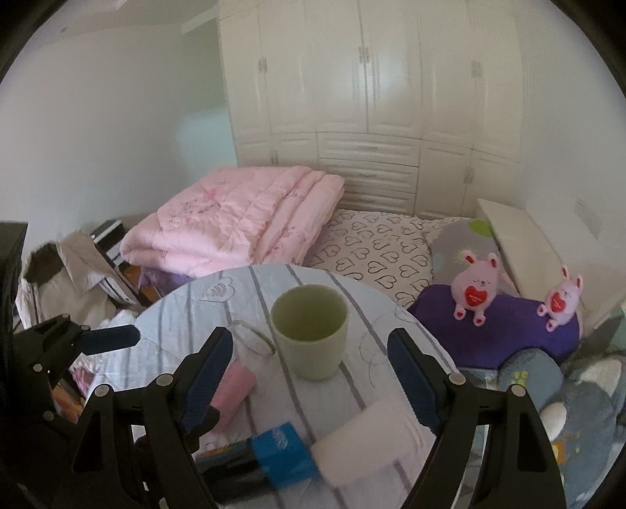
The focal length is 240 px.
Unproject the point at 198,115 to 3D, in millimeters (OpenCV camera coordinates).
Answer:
(-1421, -1989, 2434)

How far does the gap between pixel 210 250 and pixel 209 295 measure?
0.518m

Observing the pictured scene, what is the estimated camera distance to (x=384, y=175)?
169.1 centimetres

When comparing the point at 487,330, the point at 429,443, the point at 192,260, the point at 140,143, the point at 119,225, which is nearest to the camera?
the point at 429,443

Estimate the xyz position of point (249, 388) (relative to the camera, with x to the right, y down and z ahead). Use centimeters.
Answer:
(-6.8, 13.7, 24.7)

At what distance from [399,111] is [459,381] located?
1.811 metres

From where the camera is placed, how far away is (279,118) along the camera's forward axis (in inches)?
66.08

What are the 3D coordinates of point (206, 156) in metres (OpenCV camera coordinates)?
(-1.369, -1.505, 2.785)

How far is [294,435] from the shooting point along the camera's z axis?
176 millimetres

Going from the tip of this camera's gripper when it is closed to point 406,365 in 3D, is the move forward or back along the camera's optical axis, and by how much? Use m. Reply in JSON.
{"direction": "back", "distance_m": 0.039}

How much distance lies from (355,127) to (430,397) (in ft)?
6.077

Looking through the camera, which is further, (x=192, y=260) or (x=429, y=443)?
(x=192, y=260)

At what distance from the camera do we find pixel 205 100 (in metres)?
2.413

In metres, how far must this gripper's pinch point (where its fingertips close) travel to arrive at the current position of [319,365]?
0.126

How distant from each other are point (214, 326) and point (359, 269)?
2.721 ft

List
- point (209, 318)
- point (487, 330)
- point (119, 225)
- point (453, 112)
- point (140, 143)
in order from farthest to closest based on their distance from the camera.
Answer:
point (140, 143), point (119, 225), point (453, 112), point (487, 330), point (209, 318)

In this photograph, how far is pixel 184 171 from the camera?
8.454 feet

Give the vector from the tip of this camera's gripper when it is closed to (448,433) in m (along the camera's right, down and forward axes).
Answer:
(0.039, 0.011, -0.081)

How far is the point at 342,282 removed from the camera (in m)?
0.408

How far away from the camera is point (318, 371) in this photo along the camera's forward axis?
24.9cm

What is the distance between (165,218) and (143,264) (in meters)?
0.270

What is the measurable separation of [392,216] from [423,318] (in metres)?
1.029

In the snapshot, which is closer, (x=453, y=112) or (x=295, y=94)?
(x=453, y=112)

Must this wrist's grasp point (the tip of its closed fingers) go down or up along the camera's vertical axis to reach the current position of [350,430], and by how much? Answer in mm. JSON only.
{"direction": "down", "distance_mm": 110}

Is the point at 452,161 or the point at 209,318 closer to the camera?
the point at 209,318

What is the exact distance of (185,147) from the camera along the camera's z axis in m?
2.449

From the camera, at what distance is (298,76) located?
1.397 m
